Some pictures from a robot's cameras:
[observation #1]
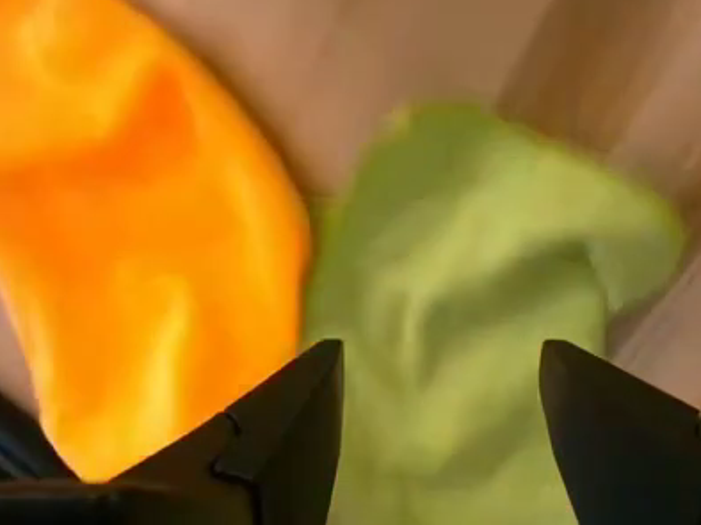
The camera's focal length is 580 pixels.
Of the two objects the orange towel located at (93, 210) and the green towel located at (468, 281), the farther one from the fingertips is the orange towel.
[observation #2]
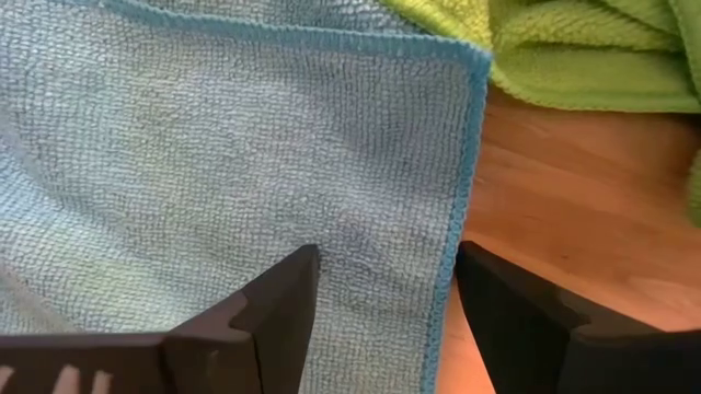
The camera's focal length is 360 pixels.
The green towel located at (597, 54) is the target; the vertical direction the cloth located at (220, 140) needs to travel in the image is up.
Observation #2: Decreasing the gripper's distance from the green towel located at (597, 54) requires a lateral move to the right.
